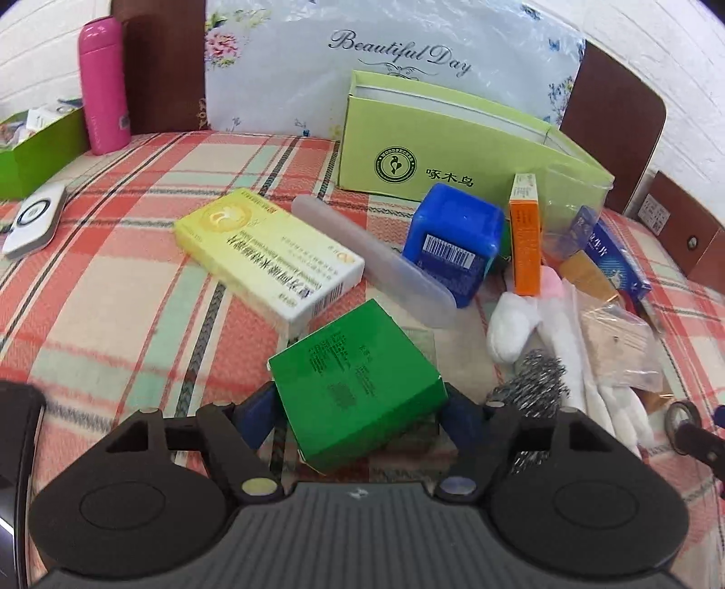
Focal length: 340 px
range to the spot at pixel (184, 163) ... 29.9 centimetres
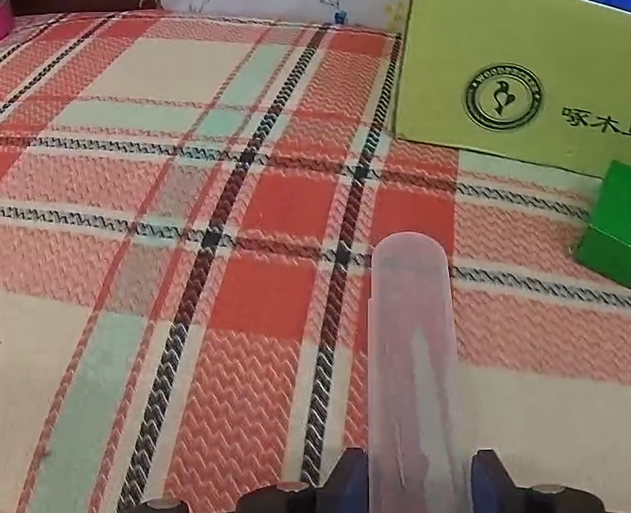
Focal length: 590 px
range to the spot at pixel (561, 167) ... 26.5 centimetres
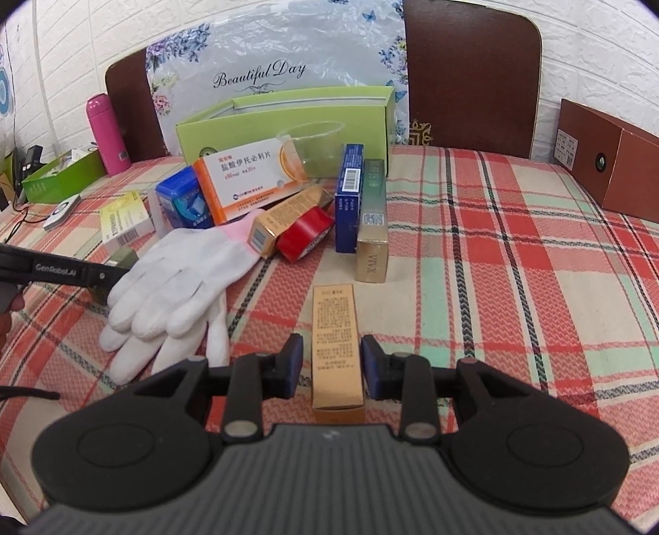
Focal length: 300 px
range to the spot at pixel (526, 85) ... 33.2 centimetres
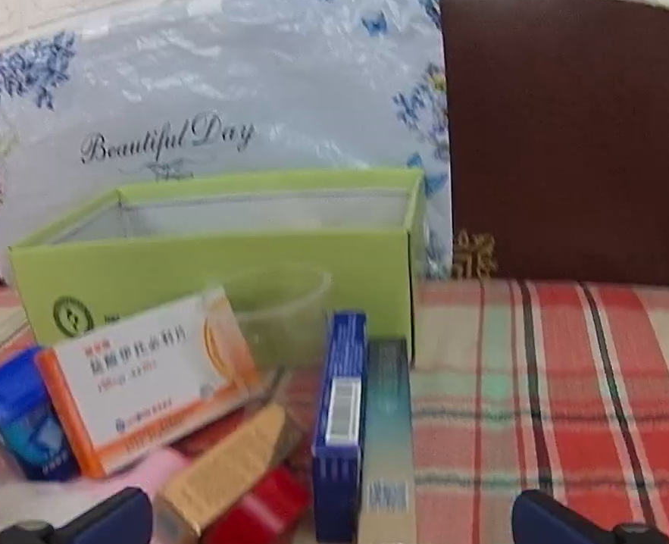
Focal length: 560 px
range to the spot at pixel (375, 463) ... 21.4 centimetres
